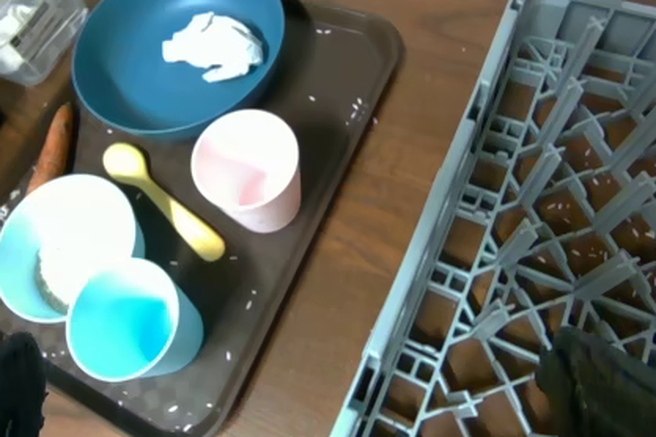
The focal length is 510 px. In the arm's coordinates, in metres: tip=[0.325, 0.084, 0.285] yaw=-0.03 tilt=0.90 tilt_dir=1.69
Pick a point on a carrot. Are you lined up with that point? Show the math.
Carrot: pixel (49, 167)
Spot straight below the gripper: (353, 416)
Offset right in the image ≈ -0.268 m
Offset up in the image ≈ 0.211 m
Image right, in the arm's axes = (cos(yaw), sin(yaw)) = (cos(-0.03), sin(-0.03)) = (1.000, -0.030)
Image up, in the arm's axes = (-sin(yaw), cos(yaw)) = (0.030, 1.000)
Move = offset right × image right + offset up × image up = -0.268 × (1.000, -0.030) + 0.211 × (0.030, 1.000) = (-0.262, 0.219) m
New position = tip + move = (0.325, 0.084) + (-0.262, 0.219) = (0.063, 0.303) m
Length of the move = √((-0.262)² + 0.219²) = 0.341 m
Lined up (within 0.02 m)? 0.341 ≥ 0.02, so no
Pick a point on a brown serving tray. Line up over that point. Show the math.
Brown serving tray: pixel (340, 57)
Spot straight below the gripper: (353, 416)
Offset right in the image ≈ -0.001 m
Offset up in the image ≈ 0.313 m
Image right, in the arm's axes = (cos(yaw), sin(yaw)) = (cos(-0.03), sin(-0.03)) = (1.000, -0.030)
Image up, in the arm's axes = (-sin(yaw), cos(yaw)) = (0.030, 1.000)
Move = offset right × image right + offset up × image up = -0.001 × (1.000, -0.030) + 0.313 × (0.030, 1.000) = (0.008, 0.313) m
New position = tip + move = (0.325, 0.084) + (0.008, 0.313) = (0.333, 0.397) m
Length of the move = √(0.008² + 0.313²) = 0.313 m
Lined up before the move (within 0.02 m)? 0.313 ≥ 0.02, so no
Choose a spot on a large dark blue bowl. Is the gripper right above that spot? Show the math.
Large dark blue bowl: pixel (151, 96)
Spot straight below the gripper: (353, 416)
Offset right in the image ≈ -0.186 m
Offset up in the image ≈ 0.290 m
Image right, in the arm's axes = (cos(yaw), sin(yaw)) = (cos(-0.03), sin(-0.03)) = (1.000, -0.030)
Image up, in the arm's axes = (-sin(yaw), cos(yaw)) = (0.030, 1.000)
Move = offset right × image right + offset up × image up = -0.186 × (1.000, -0.030) + 0.290 × (0.030, 1.000) = (-0.177, 0.296) m
New position = tip + move = (0.325, 0.084) + (-0.177, 0.296) = (0.148, 0.380) m
Length of the move = √((-0.177)² + 0.296²) = 0.345 m
Lined up (within 0.02 m)? 0.345 ≥ 0.02, so no
